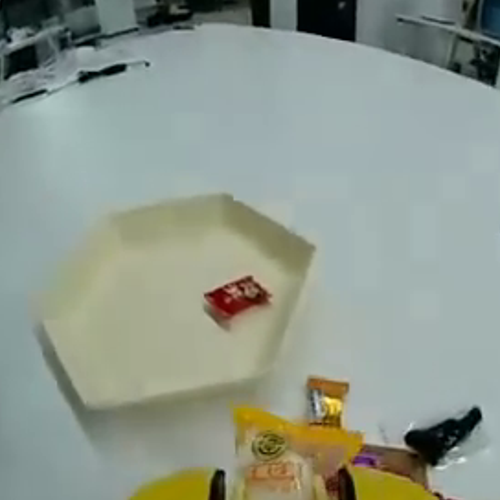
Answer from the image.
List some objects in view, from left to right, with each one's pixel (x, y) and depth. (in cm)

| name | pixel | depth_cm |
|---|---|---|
| beige hexagonal tray | [124, 318] | 28.5 |
| red snack packet | [225, 302] | 28.1 |

